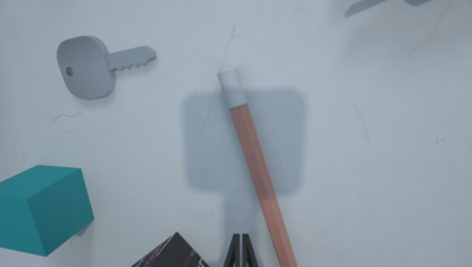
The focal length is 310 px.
### In the direction the fingers point, how far is the key located at [95, 65] ahead of the jaws?
Approximately 1.3 inches.

### Is the pencil located at [256, 163] within a radius of 3 inches around the gripper fingertips?
Yes.

### Which way is the point at [62, 0] from the gripper, left or right?
Left, that's it.

### Are you pointing at the key located at [95, 65] closely enough that the miss is under 2 inches?
No.

### distance gripper fingertips→the cube located at [43, 208]?
Distance is 3.5 inches.

### Along the approach axis only, how far from the fingertips to the point at [62, 0]?
Approx. 1.8 inches.

### How much should the hand move in the plane at right angles to the fingers to point right at the point at [370, 44]?
Jog 1.6 inches right and 3.1 inches up.

